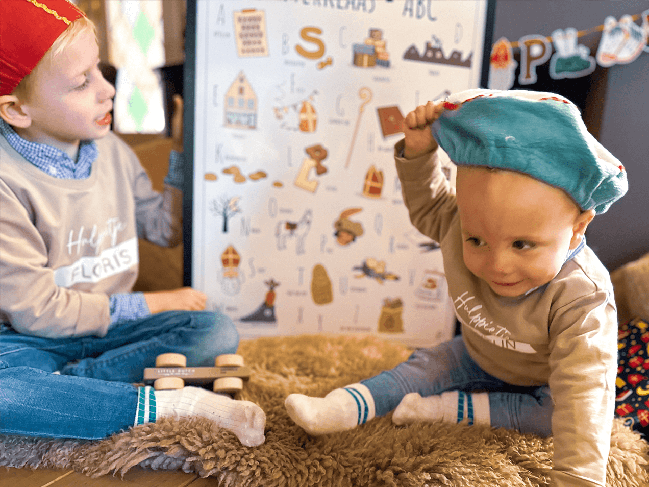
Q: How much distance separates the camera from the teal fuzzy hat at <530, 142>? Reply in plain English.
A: The camera is separated from the teal fuzzy hat at <530, 142> by 75 cm.
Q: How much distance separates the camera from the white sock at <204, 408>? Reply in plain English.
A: The camera is separated from the white sock at <204, 408> by 90 cm.
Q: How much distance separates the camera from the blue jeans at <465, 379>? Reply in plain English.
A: The camera is separated from the blue jeans at <465, 379> by 98 cm.
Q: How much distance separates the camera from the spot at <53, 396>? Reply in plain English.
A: The camera is separated from the spot at <53, 396> by 86 cm.
